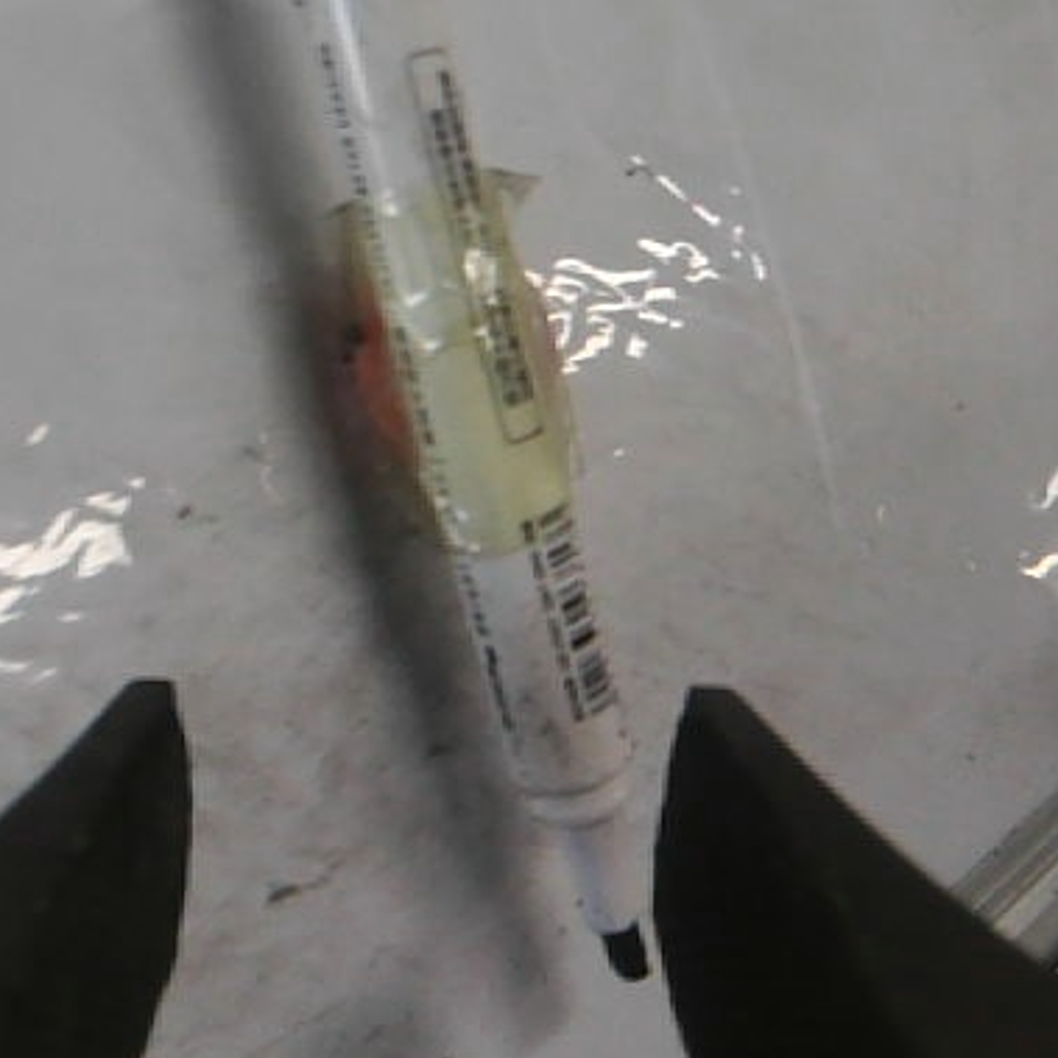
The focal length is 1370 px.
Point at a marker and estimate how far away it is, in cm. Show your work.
Location: (475, 367)
Endpoints: (404, 409), (557, 365)
Apparent span = sqrt((557 - 404)**2 + (409 - 365)**2) = 159 px
Actual span ~ 1.8 cm
Distance = focal length * actual span / apparent span = 1370 * 1.8 / 159 = 15.5 cm
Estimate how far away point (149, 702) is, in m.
0.106
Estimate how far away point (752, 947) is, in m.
0.093
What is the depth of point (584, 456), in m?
0.192
